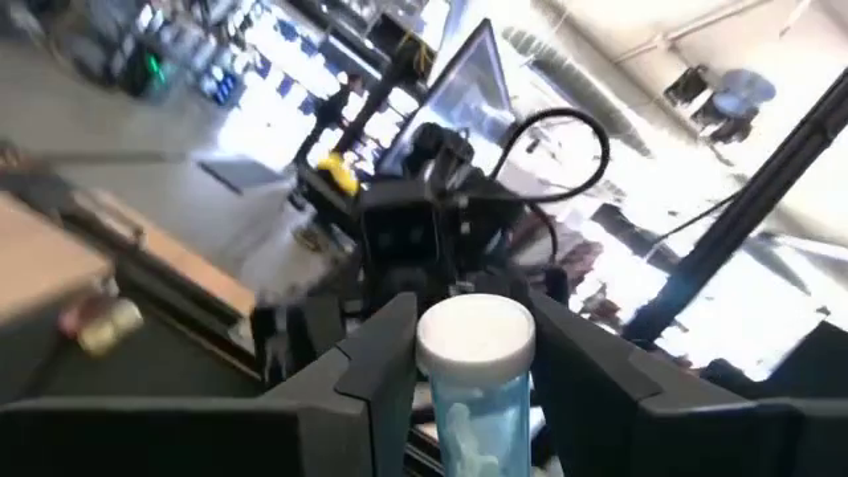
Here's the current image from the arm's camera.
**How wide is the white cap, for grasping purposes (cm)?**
2.4 centimetres.

